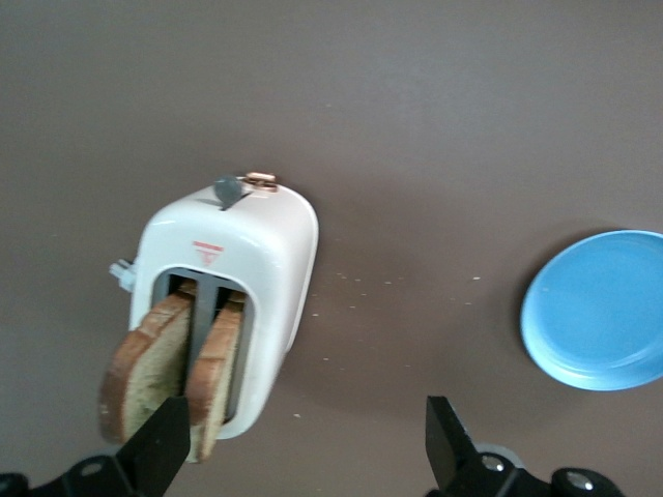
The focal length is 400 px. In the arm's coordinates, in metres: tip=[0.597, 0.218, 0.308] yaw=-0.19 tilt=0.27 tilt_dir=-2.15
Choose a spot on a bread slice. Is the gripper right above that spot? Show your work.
Bread slice: at (208, 383)
Going straight down, the gripper lands at: (353, 216)
Gap right in the image ~ -0.089 m
Gap up in the image ~ -0.064 m
Image right, in the arm's axes = (cos(yaw), sin(yaw)) = (cos(-0.19), sin(-0.19)) = (0.982, -0.189)
Image up, in the arm's axes = (-sin(yaw), cos(yaw)) = (0.189, 0.982)
Move = gap right * image right + gap up * image up = -0.089 * (0.982, -0.189) + (-0.064) * (0.189, 0.982) = (-0.099, -0.046) m
Target = tip + move = (0.597, 0.218) + (-0.099, -0.046) = (0.498, 0.172) m
Distance to move = sqrt((-0.099)**2 + (-0.046)**2) = 0.109 m
Lined up (within 0.02 m)? 0.109 >= 0.02, so no
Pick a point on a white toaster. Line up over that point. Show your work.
White toaster: at (242, 233)
Going straight down, the gripper lands at: (353, 216)
Gap right in the image ~ -0.076 m
Gap up in the image ~ 0.027 m (measured in the arm's xy plane; from this camera angle, the point appears below the landing spot)
Image right, in the arm's axes = (cos(yaw), sin(yaw)) = (cos(-0.19), sin(-0.19)) = (0.982, -0.189)
Image up, in the arm's axes = (-sin(yaw), cos(yaw)) = (0.189, 0.982)
Move = gap right * image right + gap up * image up = -0.076 * (0.982, -0.189) + 0.027 * (0.189, 0.982) = (-0.070, 0.041) m
Target = tip + move = (0.597, 0.218) + (-0.070, 0.041) = (0.527, 0.259) m
Distance to move = sqrt((-0.070)**2 + 0.041**2) = 0.081 m
Lined up to begin with (within 0.02 m)? 0.081 >= 0.02, so no
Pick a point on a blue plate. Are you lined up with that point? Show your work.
Blue plate: at (593, 305)
Going straight down, the gripper lands at: (353, 216)
Gap right in the image ~ 0.279 m
Gap up in the image ~ -0.105 m
Image right, in the arm's axes = (cos(yaw), sin(yaw)) = (cos(-0.19), sin(-0.19)) = (0.982, -0.189)
Image up, in the arm's axes = (-sin(yaw), cos(yaw)) = (0.189, 0.982)
Move = gap right * image right + gap up * image up = 0.279 * (0.982, -0.189) + (-0.105) * (0.189, 0.982) = (0.254, -0.156) m
Target = tip + move = (0.597, 0.218) + (0.254, -0.156) = (0.851, 0.062) m
Distance to move = sqrt(0.254**2 + (-0.156)**2) = 0.298 m
Lined up (within 0.02 m)? 0.298 >= 0.02, so no
